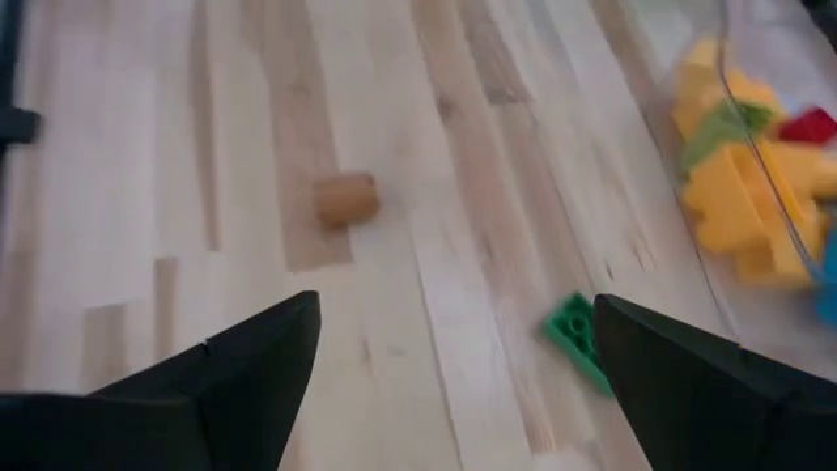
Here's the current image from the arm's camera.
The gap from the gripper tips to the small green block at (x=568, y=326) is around 19 cm.
